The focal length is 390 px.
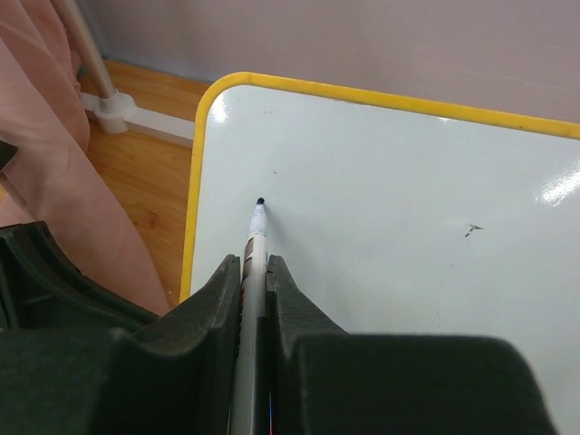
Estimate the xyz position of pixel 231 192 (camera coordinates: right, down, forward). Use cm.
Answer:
(-2.9, -1.2, 19.2)

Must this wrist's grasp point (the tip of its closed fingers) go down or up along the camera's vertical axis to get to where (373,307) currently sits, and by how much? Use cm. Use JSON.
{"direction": "down", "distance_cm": 2.5}

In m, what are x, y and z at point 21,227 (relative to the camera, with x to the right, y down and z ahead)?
(-0.137, 0.005, 0.191)

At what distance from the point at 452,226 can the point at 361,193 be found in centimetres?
4.1

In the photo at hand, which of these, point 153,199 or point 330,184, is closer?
point 330,184

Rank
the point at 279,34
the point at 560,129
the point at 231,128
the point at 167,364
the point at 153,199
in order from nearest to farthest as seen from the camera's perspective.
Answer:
the point at 167,364 < the point at 560,129 < the point at 231,128 < the point at 153,199 < the point at 279,34

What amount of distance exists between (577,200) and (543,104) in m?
0.342

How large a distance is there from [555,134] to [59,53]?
0.390 m

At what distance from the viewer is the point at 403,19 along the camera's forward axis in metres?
0.425

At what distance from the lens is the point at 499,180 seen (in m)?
0.161

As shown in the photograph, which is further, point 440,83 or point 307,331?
point 440,83

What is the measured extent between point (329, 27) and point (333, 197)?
36.0cm

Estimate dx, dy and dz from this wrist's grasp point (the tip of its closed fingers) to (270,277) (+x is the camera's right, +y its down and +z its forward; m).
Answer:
(0.007, 0.000, -0.030)

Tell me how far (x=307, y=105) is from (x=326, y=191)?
0.039 m

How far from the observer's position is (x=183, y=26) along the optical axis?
552mm

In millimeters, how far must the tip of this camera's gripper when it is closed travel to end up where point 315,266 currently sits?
50

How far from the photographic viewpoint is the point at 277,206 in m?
0.188

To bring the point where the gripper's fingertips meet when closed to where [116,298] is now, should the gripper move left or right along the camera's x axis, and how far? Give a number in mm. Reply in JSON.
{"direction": "left", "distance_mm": 90}

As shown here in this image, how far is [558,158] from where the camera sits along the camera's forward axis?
0.154 m

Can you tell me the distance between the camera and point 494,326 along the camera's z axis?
178mm

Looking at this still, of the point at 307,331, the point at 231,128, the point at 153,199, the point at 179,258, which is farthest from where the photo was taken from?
the point at 153,199

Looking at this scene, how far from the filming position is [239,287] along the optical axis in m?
0.122

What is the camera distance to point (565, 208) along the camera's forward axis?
15.8 cm

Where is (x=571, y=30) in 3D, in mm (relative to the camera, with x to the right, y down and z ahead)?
(262, -175, 372)

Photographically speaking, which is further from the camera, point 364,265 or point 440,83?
point 440,83

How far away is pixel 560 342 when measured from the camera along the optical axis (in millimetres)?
172

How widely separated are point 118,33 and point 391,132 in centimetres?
61.0
